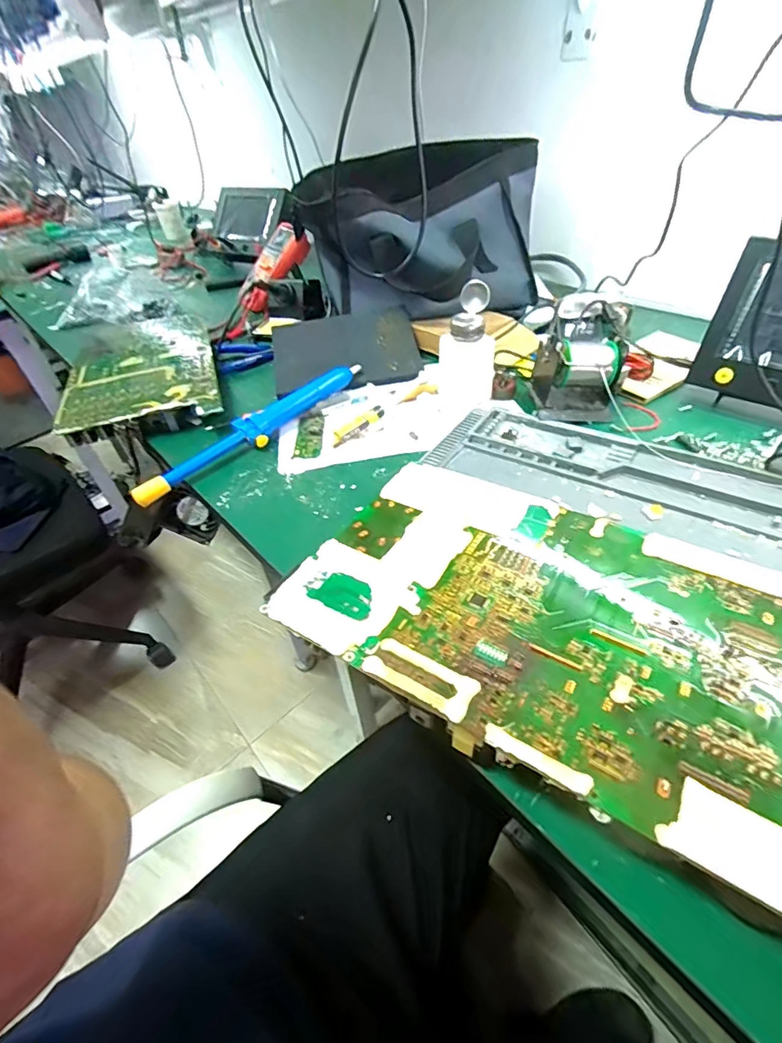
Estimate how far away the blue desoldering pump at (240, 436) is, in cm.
55.5
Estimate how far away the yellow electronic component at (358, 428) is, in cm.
55.3
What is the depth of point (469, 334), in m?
0.535
